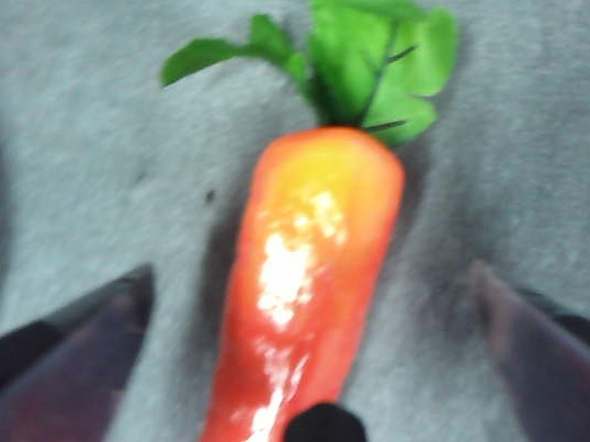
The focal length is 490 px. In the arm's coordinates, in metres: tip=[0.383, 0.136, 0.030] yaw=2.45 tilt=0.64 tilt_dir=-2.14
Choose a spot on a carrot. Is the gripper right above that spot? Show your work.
Carrot: at (310, 270)
Where the gripper would land: (316, 275)
Error right in the picture ≈ -0.001 m
Error up in the picture ≈ -0.001 m
Picture right, in the arm's axes = (cos(yaw), sin(yaw)) = (cos(2.45), sin(2.45)) = (-0.770, 0.638)
Picture up, in the arm's axes = (-sin(yaw), cos(yaw)) = (-0.638, -0.770)
Move = error right × picture right + error up × picture up = -0.001 × (-0.770, 0.638) + (-0.001) × (-0.638, -0.770) = (0.001, 0.000) m
Goal = tip + move = (0.383, 0.136) + (0.001, 0.000) = (0.384, 0.136) m
Length of the move = √(0.001² + 0.000²) = 0.001 m
Lined up (within 0.02 m)? 0.001 < 0.02, so yes
